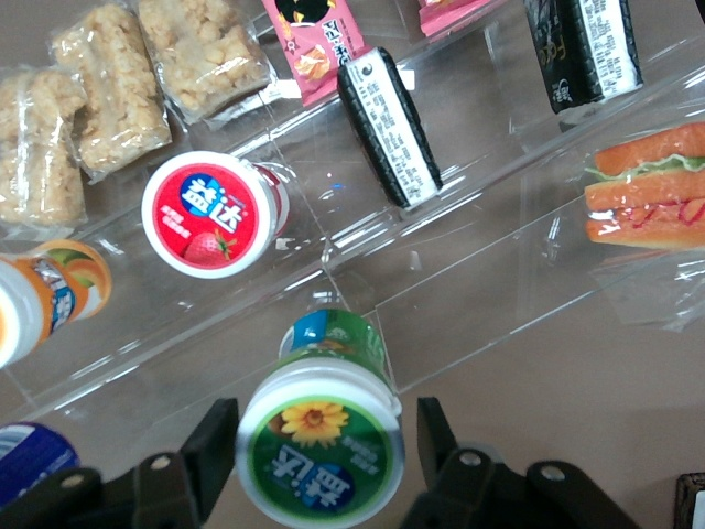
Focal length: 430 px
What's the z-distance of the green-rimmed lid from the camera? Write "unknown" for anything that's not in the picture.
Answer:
Depth: 5.2 inches.
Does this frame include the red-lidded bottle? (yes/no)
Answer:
yes
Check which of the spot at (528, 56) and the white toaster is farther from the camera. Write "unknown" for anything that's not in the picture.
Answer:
unknown
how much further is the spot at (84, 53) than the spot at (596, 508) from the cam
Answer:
The spot at (84, 53) is 8.3 inches farther back.
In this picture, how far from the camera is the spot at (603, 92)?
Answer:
It's roughly 8.0 inches from the lens.
